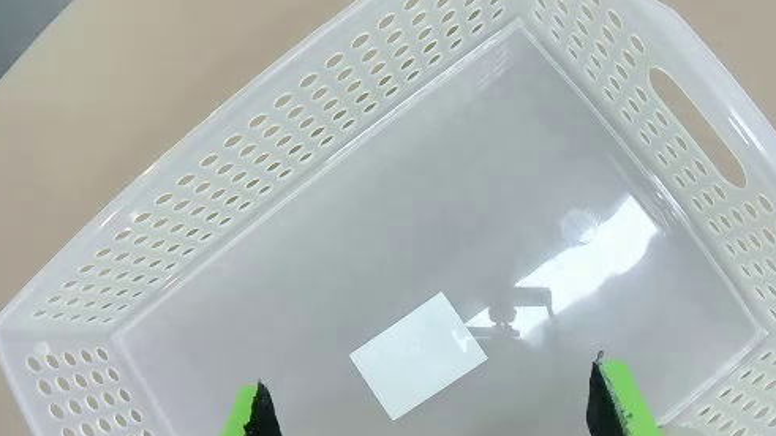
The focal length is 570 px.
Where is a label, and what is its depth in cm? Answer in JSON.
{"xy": [416, 356], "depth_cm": 24.1}
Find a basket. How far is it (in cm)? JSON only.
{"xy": [380, 73], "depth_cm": 22.8}
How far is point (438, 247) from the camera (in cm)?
24.6
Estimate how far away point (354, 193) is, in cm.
25.5
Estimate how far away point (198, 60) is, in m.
0.275
